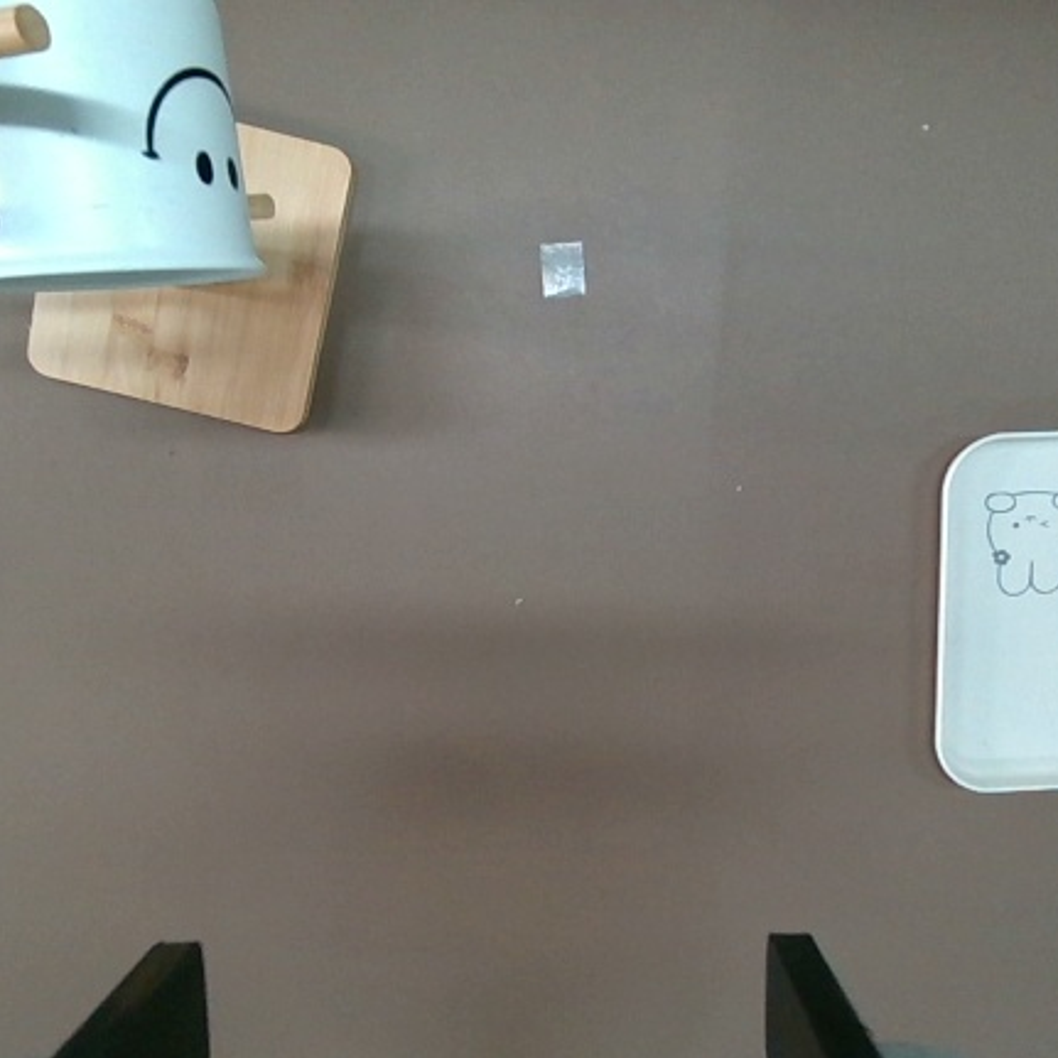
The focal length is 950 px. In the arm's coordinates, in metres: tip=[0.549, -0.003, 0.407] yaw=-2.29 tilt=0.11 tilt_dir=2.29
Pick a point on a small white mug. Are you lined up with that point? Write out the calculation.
Small white mug: at (84, 158)
Spot straight below the gripper: (545, 570)
Gap right in the image ≈ -0.108 m
Gap up in the image ≈ 0.160 m
Image right, in the arm's axes = (cos(yaw), sin(yaw)) = (cos(-2.29), sin(-2.29)) = (-0.659, -0.752)
Image up, in the arm's axes = (-sin(yaw), cos(yaw)) = (0.752, -0.659)
Move = gap right × image right + gap up × image up = -0.108 × (-0.659, -0.752) + 0.160 × (0.752, -0.659) = (0.191, -0.024) m
Target = tip + move = (0.549, -0.003) + (0.191, -0.024) = (0.740, -0.027) m
Distance to move = √(0.191² + (-0.024)²) = 0.193 m
Lined up (within 0.02 m)? 0.193 ≥ 0.02, so no
